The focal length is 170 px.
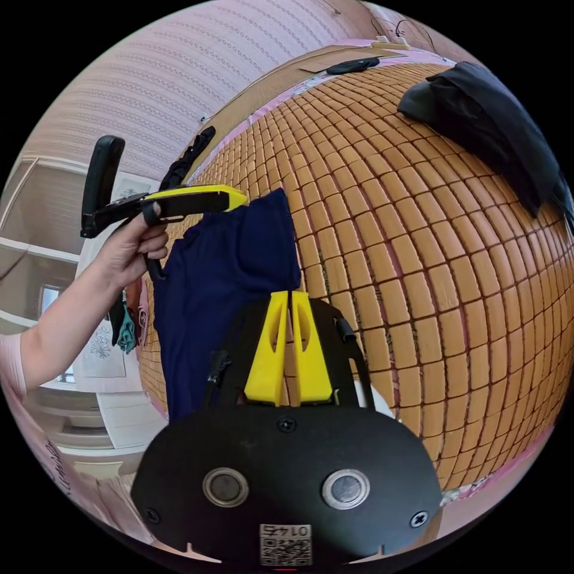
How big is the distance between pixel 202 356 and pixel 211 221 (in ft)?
1.03

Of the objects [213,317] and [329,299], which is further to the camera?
[213,317]

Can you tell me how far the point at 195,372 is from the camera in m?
0.34

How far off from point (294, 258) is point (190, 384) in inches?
15.89

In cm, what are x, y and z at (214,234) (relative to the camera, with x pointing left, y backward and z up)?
(15.7, -34.5, 13.4)

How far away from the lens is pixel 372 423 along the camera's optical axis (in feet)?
0.14

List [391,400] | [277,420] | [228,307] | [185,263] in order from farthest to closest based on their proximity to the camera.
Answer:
1. [185,263]
2. [228,307]
3. [391,400]
4. [277,420]

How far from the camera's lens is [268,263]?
0.24 metres

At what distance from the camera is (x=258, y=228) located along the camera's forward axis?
25.5 cm

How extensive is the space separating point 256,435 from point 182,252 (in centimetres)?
53.7

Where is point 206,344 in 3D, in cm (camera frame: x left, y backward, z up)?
(16.2, -31.6, -10.4)

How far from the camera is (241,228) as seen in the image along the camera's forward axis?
27.8 cm

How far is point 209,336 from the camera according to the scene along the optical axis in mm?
310

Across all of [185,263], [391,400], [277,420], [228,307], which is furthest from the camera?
[185,263]

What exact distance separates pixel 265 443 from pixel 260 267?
0.22 meters

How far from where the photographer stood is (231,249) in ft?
0.95

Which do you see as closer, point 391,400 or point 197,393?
point 391,400

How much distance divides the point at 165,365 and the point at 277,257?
53.1 centimetres

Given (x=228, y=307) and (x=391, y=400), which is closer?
(x=391, y=400)

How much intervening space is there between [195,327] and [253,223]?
263mm

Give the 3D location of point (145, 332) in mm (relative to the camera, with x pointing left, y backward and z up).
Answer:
(718, -674, -201)

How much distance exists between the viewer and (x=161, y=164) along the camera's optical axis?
1103mm

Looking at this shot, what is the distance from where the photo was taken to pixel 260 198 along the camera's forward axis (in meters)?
0.26
